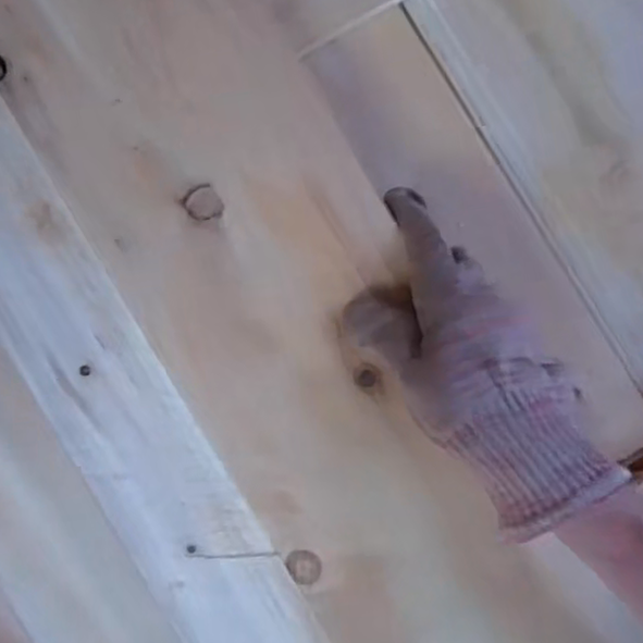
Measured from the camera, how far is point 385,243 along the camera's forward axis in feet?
1.261

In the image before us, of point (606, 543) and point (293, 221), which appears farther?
point (293, 221)

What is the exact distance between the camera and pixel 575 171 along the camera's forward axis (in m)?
0.425

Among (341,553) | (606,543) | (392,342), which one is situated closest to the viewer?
(606,543)

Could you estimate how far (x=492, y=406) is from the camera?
1.108 ft

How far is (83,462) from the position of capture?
40.0 cm

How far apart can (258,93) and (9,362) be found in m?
0.200

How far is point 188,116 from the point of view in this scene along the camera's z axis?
37.0 cm

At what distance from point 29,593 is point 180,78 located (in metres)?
0.294

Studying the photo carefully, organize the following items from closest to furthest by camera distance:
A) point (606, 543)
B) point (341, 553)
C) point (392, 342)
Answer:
point (606, 543), point (392, 342), point (341, 553)

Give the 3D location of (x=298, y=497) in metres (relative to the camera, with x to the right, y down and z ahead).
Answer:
(-0.014, 0.092, 0.404)

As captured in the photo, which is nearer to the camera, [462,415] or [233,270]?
[462,415]

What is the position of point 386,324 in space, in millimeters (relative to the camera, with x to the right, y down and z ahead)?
(31, 0, 368)

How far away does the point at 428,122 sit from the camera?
418 millimetres

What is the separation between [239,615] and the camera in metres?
0.418

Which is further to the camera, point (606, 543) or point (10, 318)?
point (10, 318)

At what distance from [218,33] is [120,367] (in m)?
0.187

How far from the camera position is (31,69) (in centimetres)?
36.4

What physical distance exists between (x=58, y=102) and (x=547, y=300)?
295mm

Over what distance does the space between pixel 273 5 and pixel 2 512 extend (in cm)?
31.3

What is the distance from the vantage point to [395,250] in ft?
1.261

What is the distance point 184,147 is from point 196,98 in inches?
1.05

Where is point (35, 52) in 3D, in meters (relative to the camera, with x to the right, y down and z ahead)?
(-0.154, -0.144, 0.362)
